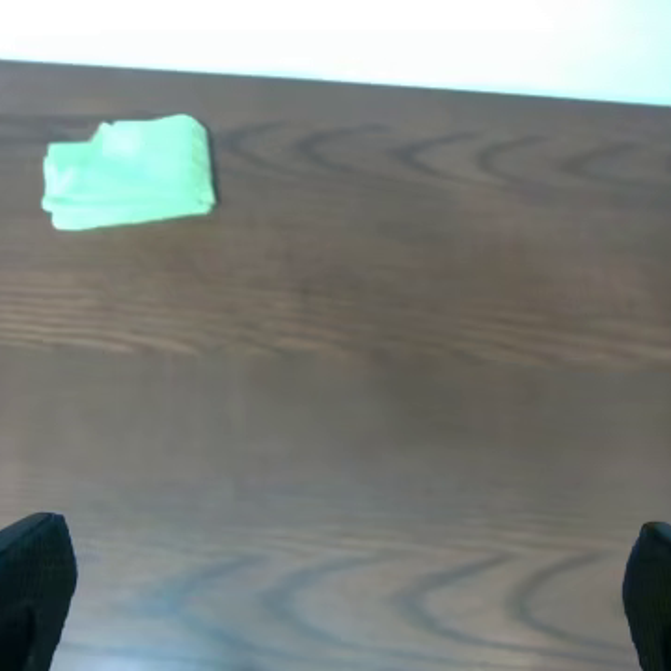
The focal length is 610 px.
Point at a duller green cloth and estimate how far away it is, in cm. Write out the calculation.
Position in the image: (127, 178)
Endpoints: (44, 182), (209, 162)
Apparent size = √((209 − 44)² + (182 − 162)²) = 166 px
Actual size ≈ 16.3 cm
Depth = focal length × actual size / apparent size = 610 × 16.3 / 166 = 59.9 cm
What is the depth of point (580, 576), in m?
0.534
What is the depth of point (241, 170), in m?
0.663
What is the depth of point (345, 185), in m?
0.669
